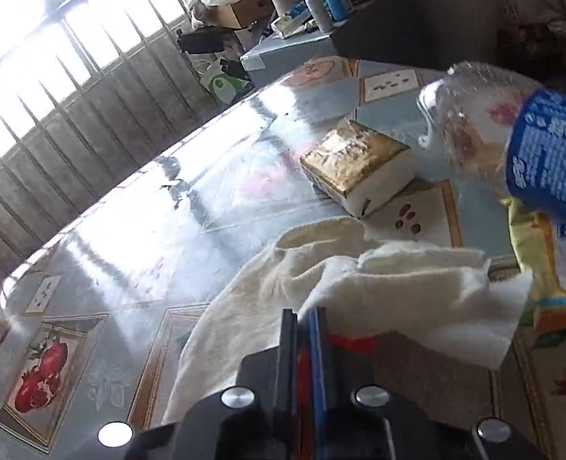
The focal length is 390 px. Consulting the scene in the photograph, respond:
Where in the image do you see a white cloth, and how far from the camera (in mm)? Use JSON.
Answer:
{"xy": [358, 289], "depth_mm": 133}

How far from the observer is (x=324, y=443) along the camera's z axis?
0.227 feet

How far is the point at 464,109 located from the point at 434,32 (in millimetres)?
1308

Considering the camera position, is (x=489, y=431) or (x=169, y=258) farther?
(x=169, y=258)

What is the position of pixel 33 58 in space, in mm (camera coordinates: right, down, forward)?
(-1326, -898, 1599)

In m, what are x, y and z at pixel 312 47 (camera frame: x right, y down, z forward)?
(0.072, -0.468, 0.919)

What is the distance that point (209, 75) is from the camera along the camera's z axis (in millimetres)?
2036

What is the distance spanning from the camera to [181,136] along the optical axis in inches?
86.08

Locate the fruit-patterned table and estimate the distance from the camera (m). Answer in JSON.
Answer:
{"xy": [120, 258], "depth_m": 0.351}

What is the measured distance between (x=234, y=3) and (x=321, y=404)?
1.60m

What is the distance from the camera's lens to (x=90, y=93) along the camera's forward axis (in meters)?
1.84

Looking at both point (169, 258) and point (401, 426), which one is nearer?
point (401, 426)

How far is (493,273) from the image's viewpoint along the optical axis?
0.16 meters

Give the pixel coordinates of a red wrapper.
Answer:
(350, 343)

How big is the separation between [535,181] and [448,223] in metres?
0.06

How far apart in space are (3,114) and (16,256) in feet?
2.67

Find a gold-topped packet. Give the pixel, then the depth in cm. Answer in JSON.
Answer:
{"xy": [355, 164], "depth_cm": 23.2}

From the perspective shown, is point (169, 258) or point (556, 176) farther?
point (169, 258)

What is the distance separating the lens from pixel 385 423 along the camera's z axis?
0.07 metres

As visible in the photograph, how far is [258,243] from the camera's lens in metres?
0.27

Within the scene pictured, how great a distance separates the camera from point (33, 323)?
13.72 inches
